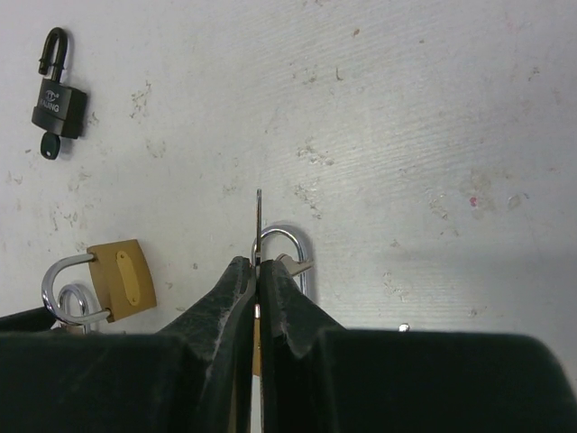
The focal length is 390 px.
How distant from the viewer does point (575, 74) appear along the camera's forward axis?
21.0cm

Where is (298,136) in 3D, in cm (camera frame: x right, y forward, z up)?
(0.7, 28.3, 5.7)

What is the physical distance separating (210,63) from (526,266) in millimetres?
263

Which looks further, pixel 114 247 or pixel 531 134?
pixel 114 247

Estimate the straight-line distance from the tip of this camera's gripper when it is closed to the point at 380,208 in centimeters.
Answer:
13.5

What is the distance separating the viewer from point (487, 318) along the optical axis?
9.37 inches

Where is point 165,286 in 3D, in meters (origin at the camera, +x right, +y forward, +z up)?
(-0.114, 0.354, -0.064)

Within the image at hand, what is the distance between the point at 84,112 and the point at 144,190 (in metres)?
0.12

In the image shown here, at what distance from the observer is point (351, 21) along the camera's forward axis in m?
0.26

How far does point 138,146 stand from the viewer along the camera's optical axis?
356 millimetres

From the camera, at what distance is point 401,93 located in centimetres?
24.9

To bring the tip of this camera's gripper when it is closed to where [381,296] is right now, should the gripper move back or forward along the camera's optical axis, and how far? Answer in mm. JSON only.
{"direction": "forward", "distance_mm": 116}

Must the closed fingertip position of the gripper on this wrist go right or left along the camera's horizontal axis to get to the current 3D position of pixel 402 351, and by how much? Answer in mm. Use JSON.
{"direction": "right", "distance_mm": 22}

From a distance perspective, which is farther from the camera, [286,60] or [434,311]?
[286,60]

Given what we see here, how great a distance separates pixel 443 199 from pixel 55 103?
35.9 centimetres

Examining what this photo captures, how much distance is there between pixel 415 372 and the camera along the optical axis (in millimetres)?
32

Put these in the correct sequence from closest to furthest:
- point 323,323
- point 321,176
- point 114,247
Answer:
point 323,323 → point 321,176 → point 114,247

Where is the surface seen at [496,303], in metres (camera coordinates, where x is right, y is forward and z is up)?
(0.121, 0.235, -0.051)

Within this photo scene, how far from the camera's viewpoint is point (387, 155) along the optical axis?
25.6cm

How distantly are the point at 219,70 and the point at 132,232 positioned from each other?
0.565ft

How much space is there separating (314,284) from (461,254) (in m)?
0.10

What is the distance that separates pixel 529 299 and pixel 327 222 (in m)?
0.13

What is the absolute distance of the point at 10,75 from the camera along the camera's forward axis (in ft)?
1.45

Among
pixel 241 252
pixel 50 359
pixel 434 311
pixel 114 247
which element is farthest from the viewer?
pixel 114 247

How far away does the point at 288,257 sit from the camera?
0.29 metres

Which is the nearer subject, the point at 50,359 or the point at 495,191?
the point at 50,359

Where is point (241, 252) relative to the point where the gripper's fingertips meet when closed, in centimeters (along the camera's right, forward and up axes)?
(-2.6, 16.4, -1.1)
